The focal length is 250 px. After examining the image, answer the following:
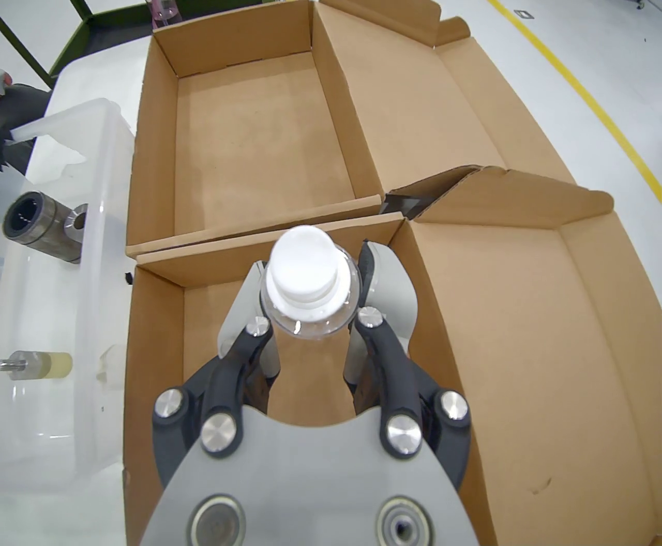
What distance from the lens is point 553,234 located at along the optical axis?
0.820ft

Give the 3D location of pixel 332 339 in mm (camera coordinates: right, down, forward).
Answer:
(9, 71, 227)

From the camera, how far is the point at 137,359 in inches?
6.79

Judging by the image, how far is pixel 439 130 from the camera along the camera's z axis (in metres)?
0.27

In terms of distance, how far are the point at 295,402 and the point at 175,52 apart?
46.3 cm

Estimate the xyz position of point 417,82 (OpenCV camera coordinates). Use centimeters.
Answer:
(12.0, -22.4, 29.8)

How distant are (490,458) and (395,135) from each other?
0.851 ft

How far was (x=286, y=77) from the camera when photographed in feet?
1.12

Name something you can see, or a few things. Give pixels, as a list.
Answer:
- small clear bottle (304,269)

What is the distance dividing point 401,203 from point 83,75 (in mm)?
581

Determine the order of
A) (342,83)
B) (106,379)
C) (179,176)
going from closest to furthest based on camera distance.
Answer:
(106,379) → (342,83) → (179,176)

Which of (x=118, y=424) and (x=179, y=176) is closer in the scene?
(x=118, y=424)

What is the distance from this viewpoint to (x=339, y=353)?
0.731 feet

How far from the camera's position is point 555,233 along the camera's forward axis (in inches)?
9.92

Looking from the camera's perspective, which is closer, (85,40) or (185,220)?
(185,220)

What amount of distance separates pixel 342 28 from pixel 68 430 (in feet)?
1.73

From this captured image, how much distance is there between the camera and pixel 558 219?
0.24 metres

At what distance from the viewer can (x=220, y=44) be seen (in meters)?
0.33
